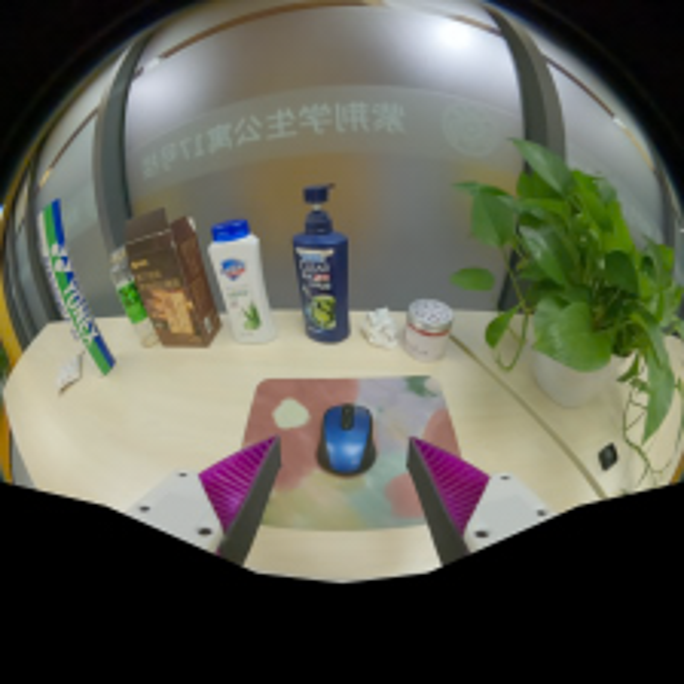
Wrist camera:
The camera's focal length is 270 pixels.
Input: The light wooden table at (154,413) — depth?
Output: 0.319 metres
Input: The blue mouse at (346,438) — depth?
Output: 0.261 metres
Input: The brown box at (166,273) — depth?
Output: 0.340 metres
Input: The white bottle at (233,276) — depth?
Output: 0.360 metres
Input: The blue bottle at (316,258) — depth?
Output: 0.340 metres
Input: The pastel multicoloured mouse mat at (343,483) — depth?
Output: 0.252 metres
